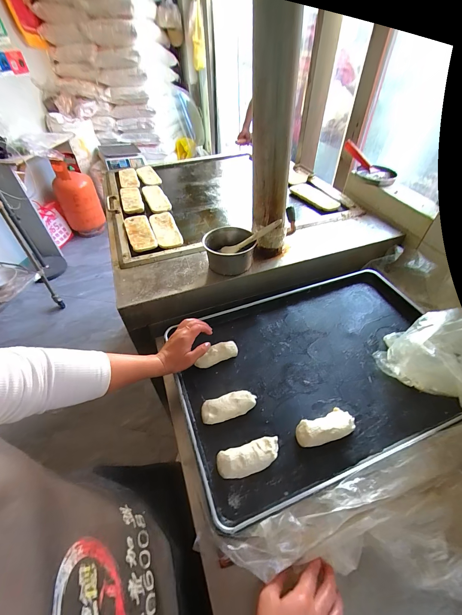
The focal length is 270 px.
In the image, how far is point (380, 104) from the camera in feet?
4.452

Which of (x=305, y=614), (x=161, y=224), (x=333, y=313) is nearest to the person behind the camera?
(x=305, y=614)

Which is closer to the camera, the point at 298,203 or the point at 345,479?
the point at 345,479

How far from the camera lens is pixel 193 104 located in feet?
6.743

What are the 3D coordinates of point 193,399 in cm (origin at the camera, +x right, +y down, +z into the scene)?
(-7.3, 17.9, 51.8)

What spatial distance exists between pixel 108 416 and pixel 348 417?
1.234 m

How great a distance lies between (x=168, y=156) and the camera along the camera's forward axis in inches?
88.79

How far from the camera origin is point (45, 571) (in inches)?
6.69

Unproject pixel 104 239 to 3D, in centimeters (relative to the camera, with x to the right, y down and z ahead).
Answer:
(-99.8, -53.9, 212.5)

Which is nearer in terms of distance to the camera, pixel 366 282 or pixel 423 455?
pixel 423 455

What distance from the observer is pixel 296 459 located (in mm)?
451

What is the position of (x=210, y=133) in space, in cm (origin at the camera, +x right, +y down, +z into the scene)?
(-19.0, -159.2, 244.7)

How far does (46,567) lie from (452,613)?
1.712 feet

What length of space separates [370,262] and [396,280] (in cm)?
8.8

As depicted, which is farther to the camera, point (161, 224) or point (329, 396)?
point (161, 224)

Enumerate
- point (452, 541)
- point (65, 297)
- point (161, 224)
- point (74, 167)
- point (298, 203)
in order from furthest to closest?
1. point (74, 167)
2. point (65, 297)
3. point (298, 203)
4. point (161, 224)
5. point (452, 541)

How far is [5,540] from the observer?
0.159 metres

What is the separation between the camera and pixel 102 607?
7.95 inches

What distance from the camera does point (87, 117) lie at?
188.3 centimetres

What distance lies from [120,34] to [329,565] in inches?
102.49

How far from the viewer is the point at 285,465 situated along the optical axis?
0.446m

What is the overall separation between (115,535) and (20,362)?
21.8 centimetres

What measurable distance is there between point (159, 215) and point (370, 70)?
2.921 feet
